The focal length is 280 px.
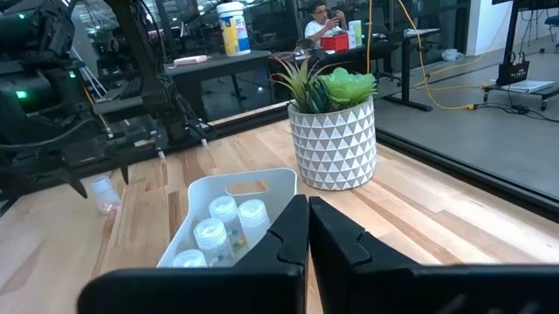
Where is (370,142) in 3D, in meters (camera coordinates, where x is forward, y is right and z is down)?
(0.429, 0.131, -0.024)

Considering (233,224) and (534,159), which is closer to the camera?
(233,224)

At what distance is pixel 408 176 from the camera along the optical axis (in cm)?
44.0

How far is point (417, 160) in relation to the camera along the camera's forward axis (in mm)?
482

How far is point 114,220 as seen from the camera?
0.475 metres

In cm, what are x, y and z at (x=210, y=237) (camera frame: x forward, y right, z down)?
(29.7, -7.7, 8.3)

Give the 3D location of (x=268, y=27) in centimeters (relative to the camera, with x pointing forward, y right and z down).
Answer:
(336.8, -18.5, -156.5)

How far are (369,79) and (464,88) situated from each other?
12.364ft

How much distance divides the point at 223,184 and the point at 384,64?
3877 millimetres

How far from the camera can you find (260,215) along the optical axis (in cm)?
31.5

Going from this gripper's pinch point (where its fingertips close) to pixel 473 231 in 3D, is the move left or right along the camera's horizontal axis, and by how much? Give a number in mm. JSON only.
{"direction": "right", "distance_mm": 205}

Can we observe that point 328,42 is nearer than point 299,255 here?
No

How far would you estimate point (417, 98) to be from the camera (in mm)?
3419

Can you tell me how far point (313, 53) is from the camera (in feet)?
8.842

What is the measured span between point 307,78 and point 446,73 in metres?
4.511

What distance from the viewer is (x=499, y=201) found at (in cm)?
35.5

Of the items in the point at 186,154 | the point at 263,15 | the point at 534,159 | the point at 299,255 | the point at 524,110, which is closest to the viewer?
the point at 299,255

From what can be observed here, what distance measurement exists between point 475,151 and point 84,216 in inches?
98.75

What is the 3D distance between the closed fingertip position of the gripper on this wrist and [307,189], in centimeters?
35.4

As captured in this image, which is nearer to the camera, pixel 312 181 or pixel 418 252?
pixel 418 252

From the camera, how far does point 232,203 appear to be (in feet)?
1.134

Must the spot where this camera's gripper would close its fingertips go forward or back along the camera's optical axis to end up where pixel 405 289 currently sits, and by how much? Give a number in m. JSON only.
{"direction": "back", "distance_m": 0.071}

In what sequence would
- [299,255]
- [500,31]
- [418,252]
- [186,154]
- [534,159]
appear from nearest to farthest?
[299,255] < [418,252] < [186,154] < [534,159] < [500,31]

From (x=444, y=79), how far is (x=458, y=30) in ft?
3.440

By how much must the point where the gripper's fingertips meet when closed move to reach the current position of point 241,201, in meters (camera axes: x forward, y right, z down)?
(0.270, -0.067, 0.040)

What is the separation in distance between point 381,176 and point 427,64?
4.879 metres

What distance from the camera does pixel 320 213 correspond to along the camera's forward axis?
0.087 meters
